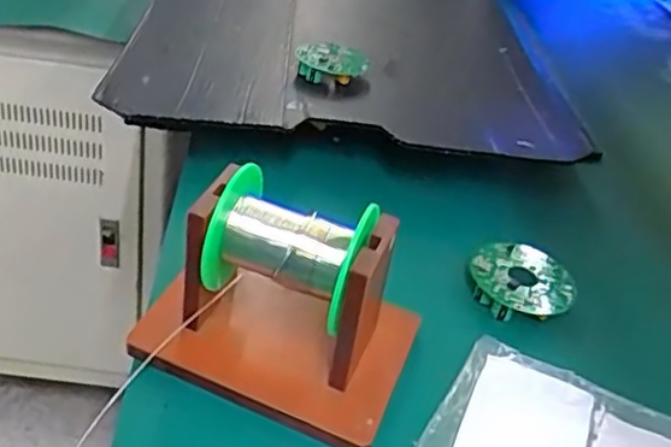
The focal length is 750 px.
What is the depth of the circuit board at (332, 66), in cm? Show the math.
Endpoints: (297, 61), (368, 66)
Actual size ~ 6.1 cm
Size in pixels = sqrt((368 - 297)**2 + (66 - 61)**2) = 71 px
Depth = focal length * actual size / size in pixels = 750 * 6.1 / 71 = 64.4 cm
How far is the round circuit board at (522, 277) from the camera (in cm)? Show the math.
Endpoints: (471, 281), (574, 281)
Actual size ~ 6.5 cm
Size in pixels = 574 - 471 = 103 px
Depth = focal length * actual size / size in pixels = 750 * 6.5 / 103 = 47.3 cm
